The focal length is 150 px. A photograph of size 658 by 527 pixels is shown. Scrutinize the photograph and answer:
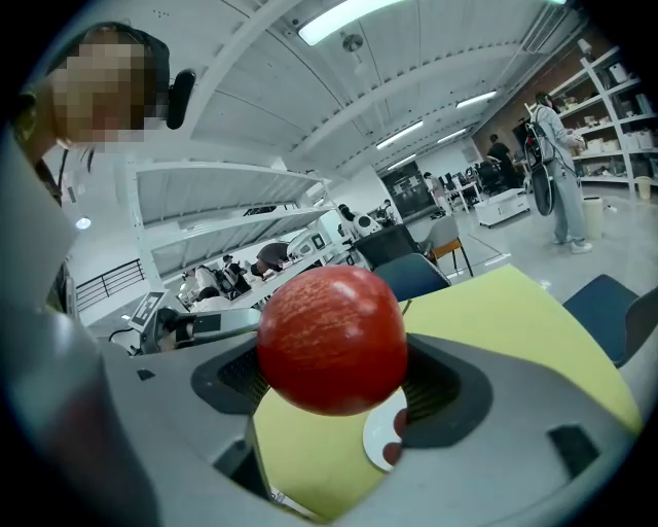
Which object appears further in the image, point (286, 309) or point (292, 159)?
point (292, 159)

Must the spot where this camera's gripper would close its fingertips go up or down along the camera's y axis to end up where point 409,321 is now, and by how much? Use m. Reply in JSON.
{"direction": "down", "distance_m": 0.141}

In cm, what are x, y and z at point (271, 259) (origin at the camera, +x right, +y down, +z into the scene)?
(-92.3, 2.0, 222.9)

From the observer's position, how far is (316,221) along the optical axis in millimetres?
2300

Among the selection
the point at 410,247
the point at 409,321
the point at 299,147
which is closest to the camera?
the point at 409,321

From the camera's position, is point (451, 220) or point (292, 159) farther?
point (292, 159)

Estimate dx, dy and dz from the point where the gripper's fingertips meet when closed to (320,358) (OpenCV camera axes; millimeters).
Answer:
(2, -16, -55)

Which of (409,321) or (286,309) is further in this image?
(409,321)

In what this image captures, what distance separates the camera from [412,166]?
14.003ft

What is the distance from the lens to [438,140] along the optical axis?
3.579 metres

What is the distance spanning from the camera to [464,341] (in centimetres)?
26.3

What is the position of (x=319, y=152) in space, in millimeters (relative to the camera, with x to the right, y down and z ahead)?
(-323, -2357, 3070)

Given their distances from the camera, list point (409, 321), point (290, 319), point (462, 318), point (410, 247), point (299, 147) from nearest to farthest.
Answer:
1. point (290, 319)
2. point (462, 318)
3. point (409, 321)
4. point (410, 247)
5. point (299, 147)

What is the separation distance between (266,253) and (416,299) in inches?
86.28

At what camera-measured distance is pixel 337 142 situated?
117.05 inches

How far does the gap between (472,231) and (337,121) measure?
10.605 ft

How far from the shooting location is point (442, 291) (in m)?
0.466

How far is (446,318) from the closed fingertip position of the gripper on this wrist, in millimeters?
418

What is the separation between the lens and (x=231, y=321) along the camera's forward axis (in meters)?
0.140

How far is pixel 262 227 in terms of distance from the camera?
1.291 meters

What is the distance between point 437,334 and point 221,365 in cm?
44.5

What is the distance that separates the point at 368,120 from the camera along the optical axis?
8.312 ft

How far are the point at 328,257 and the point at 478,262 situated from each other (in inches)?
85.33

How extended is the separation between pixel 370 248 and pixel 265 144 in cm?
235.2

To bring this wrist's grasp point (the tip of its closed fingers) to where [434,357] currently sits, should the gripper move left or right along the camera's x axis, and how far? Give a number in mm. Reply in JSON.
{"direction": "right", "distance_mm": 48}

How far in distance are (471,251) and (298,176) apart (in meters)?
2.663

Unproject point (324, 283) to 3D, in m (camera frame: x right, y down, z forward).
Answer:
(-0.004, 0.011, 0.065)
